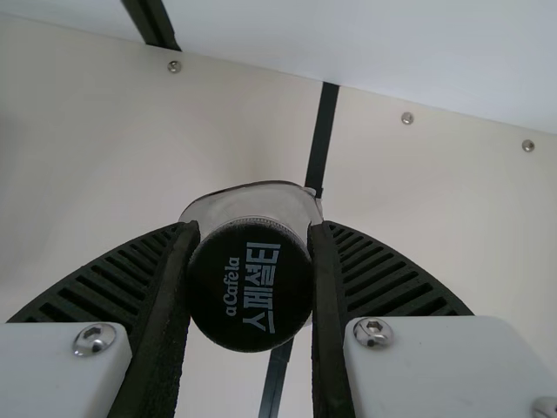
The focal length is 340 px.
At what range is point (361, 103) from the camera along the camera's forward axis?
1.210ft

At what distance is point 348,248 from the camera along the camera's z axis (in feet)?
0.333

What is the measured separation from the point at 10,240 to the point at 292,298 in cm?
36.0

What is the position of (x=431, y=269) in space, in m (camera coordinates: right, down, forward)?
(0.159, 0.063, 0.355)

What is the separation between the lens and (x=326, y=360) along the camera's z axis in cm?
6.5

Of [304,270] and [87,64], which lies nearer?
[304,270]

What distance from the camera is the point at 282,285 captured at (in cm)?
9.8

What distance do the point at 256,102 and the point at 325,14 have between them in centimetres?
12.1

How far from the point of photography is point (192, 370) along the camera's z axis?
1.088 ft

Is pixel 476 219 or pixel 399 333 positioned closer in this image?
pixel 399 333

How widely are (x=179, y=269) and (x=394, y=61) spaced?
294 millimetres

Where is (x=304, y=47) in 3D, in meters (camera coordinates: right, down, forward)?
(0.023, -0.149, 0.315)

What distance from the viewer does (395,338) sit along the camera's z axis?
2.47 inches

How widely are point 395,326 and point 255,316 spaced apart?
46mm

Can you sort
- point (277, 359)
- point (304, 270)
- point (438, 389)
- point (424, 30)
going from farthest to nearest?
point (277, 359) → point (424, 30) → point (304, 270) → point (438, 389)

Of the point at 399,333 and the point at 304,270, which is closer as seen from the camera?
the point at 399,333

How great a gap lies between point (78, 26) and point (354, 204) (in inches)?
13.53

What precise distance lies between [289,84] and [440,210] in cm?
21.0

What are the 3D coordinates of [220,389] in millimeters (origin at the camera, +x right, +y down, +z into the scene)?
(-57, 176, 331)

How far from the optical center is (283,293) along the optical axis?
9.8cm

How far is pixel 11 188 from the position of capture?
0.341 m

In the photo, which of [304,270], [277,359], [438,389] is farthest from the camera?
[277,359]

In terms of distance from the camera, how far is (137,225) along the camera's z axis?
1.128 ft
